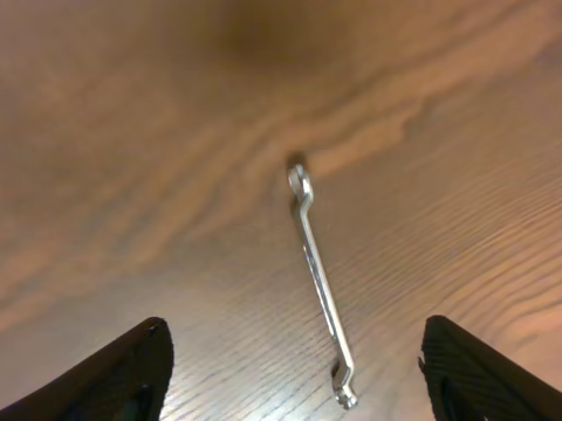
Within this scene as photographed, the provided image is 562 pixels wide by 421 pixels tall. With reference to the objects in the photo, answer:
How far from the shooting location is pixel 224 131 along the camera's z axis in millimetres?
245

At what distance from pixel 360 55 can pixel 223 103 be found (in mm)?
98

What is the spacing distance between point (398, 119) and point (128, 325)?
22.3 centimetres

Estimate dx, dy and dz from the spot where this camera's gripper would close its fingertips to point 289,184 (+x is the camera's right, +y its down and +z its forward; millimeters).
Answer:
(4, -52, 156)

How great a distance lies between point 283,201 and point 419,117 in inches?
4.41

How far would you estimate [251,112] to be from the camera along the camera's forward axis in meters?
0.25

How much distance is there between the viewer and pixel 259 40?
24.7 cm

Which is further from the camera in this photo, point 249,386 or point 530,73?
point 530,73

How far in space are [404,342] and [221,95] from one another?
0.21m

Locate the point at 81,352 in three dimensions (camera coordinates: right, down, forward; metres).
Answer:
(-0.123, 0.088, 0.237)

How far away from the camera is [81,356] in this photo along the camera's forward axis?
237 millimetres

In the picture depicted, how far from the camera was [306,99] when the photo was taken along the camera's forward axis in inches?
9.89

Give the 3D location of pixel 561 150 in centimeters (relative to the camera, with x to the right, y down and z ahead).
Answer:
(20.9, -4.5, 27.4)

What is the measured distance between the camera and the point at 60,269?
235 millimetres

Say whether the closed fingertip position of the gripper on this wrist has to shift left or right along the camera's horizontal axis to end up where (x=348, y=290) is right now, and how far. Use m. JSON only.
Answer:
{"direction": "right", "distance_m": 0.044}

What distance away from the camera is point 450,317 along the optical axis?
0.27 metres

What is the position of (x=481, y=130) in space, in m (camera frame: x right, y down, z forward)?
(0.144, -0.057, 0.267)

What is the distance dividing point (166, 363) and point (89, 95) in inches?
7.77

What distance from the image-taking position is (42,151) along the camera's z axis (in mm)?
232

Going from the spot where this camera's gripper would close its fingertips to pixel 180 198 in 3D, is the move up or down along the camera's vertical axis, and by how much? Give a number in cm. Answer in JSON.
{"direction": "up", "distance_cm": 4.2}

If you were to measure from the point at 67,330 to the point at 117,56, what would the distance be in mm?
172

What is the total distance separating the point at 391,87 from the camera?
258 millimetres

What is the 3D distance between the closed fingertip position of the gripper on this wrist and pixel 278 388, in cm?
17.8

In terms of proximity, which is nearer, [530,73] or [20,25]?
[20,25]
